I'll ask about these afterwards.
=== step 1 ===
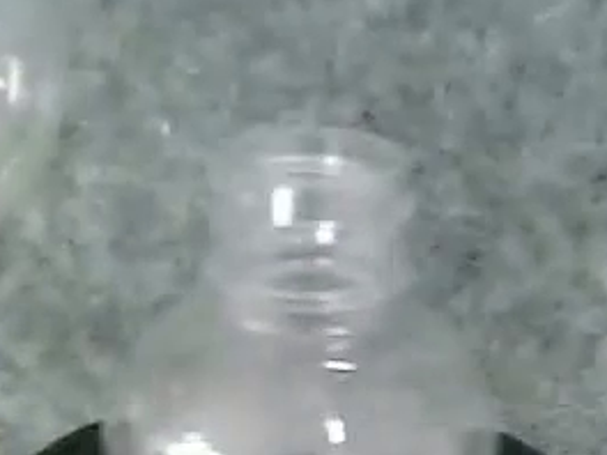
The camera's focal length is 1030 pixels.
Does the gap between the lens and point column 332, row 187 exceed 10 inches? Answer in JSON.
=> {"result": false}
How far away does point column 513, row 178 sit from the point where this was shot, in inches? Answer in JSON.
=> {"result_in": 4.6}
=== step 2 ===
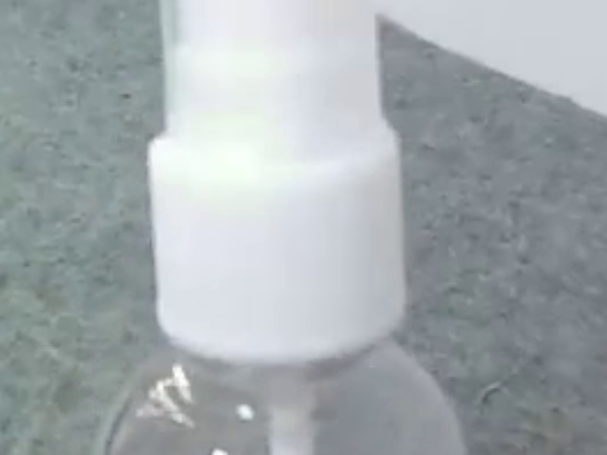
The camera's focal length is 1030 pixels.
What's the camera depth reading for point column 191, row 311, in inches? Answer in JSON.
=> {"result_in": 3.6}
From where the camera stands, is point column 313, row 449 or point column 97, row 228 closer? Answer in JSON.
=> {"result": "point column 313, row 449"}
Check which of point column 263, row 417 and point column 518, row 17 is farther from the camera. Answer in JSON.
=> {"result": "point column 518, row 17"}
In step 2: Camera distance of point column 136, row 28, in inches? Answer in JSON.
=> {"result_in": 22.0}
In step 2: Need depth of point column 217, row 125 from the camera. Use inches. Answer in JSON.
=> {"result_in": 3.4}
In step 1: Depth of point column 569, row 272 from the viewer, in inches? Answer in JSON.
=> {"result_in": 4.8}
